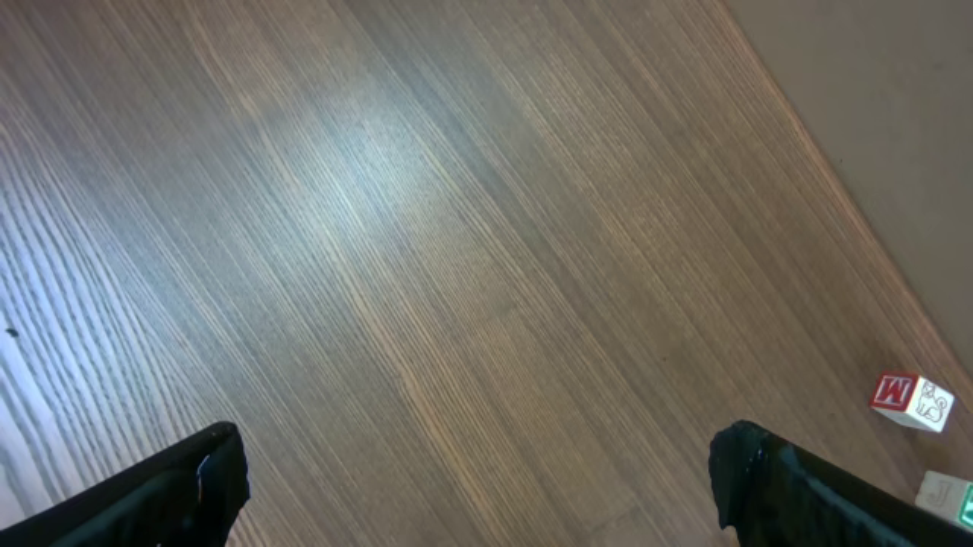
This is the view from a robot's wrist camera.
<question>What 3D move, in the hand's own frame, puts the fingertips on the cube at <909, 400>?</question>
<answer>Right: 30.1 centimeters, down: 16.1 centimeters, forward: 20.3 centimeters</answer>
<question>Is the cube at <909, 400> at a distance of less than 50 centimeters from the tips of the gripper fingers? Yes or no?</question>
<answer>Yes</answer>
